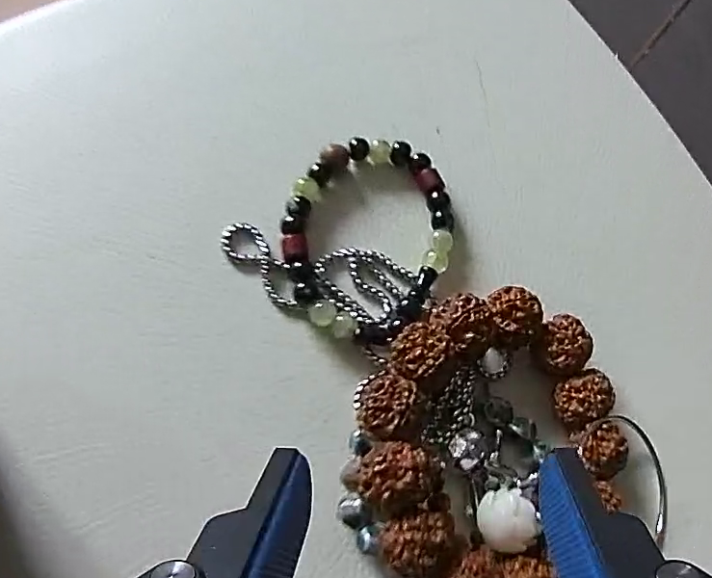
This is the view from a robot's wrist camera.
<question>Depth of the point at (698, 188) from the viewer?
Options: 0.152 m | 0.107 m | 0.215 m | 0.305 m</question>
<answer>0.215 m</answer>
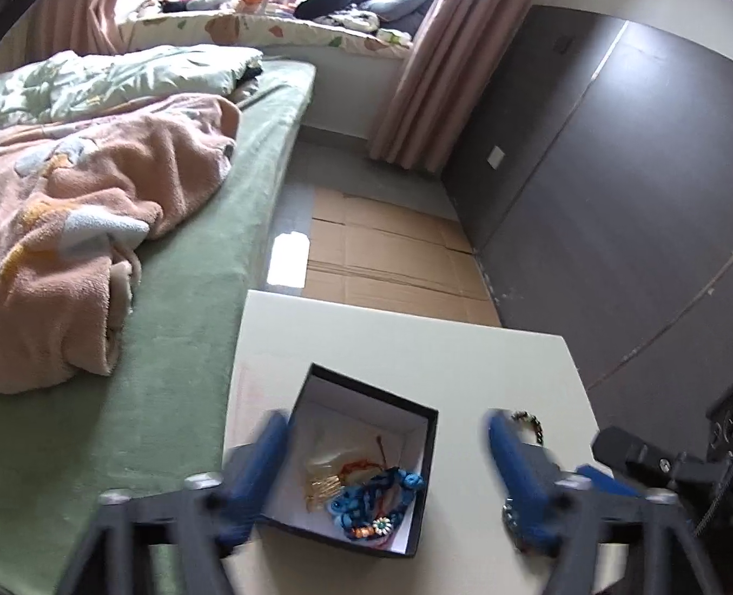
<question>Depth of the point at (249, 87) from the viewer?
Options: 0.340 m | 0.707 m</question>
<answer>0.707 m</answer>
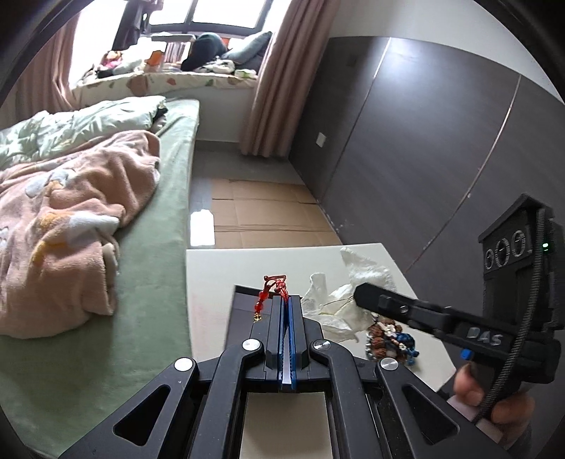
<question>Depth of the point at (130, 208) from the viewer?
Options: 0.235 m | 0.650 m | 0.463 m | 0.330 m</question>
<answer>0.330 m</answer>
